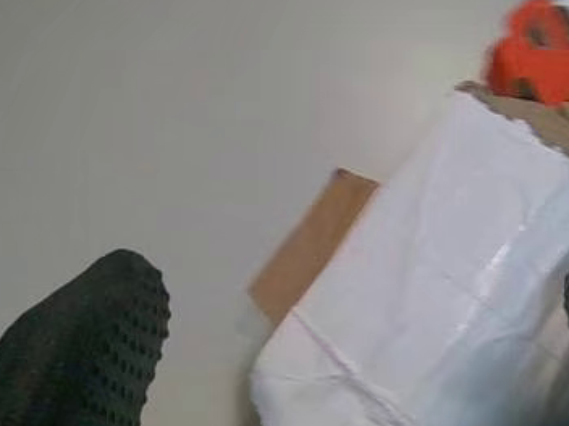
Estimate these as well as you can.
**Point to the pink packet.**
Pink packet not found

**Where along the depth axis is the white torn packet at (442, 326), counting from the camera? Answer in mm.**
103

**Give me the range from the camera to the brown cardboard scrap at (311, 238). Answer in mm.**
157

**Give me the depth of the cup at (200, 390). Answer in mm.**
Cup not found

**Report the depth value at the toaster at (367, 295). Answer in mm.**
No toaster in view

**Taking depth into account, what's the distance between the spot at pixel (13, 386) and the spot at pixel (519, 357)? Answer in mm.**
74

